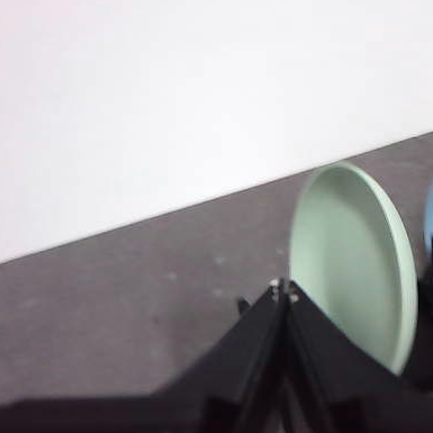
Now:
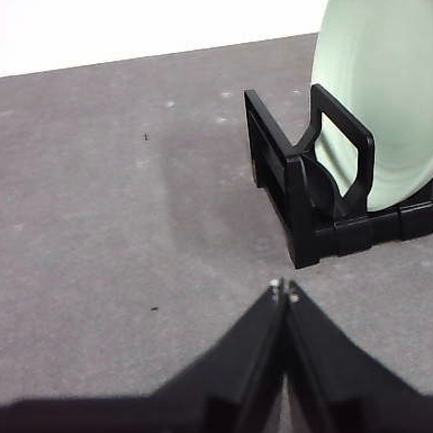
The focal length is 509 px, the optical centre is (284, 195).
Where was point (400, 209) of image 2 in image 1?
hidden
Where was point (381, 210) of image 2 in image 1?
hidden
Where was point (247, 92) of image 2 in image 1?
[240, 300]
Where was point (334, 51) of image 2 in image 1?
[305, 251]
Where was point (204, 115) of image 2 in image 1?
[203, 287]
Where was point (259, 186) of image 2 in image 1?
hidden
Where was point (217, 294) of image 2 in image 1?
out of view
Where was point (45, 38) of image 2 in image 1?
[56, 218]
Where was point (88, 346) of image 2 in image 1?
out of view
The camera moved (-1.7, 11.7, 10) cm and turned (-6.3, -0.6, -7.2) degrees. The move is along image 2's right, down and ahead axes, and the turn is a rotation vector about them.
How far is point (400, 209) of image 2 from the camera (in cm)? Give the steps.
Match in image 1: hidden, so can't triangulate
Depth ≈ 33.3 cm
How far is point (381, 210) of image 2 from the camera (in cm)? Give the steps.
Match in image 1: hidden, so can't triangulate
Depth ≈ 33.6 cm
